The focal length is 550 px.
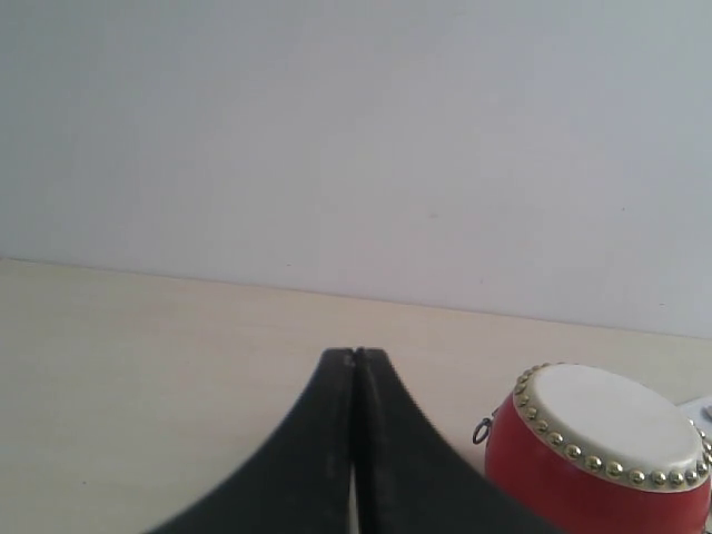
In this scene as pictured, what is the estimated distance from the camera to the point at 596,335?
27.94 inches

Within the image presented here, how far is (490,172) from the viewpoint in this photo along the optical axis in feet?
2.123

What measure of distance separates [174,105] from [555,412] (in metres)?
0.487

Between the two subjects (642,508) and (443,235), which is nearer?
(642,508)

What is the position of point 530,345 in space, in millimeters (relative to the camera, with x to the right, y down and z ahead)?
(210, 123, 655)

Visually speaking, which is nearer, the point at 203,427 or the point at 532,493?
the point at 532,493

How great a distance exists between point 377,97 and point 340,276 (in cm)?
22.5

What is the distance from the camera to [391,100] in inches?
23.99

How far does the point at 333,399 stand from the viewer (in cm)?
9.2

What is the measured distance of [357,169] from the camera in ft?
2.096

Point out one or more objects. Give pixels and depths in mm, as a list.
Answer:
- drum (601, 455): 308 mm

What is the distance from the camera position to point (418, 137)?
0.626m

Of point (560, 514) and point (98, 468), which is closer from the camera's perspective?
point (560, 514)

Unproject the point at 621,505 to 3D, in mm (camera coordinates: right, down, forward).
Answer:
(146, 143, 301)

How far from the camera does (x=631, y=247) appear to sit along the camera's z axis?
693 mm

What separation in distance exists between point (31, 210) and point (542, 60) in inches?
23.74

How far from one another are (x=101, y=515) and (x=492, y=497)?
359 millimetres

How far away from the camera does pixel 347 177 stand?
0.642 metres
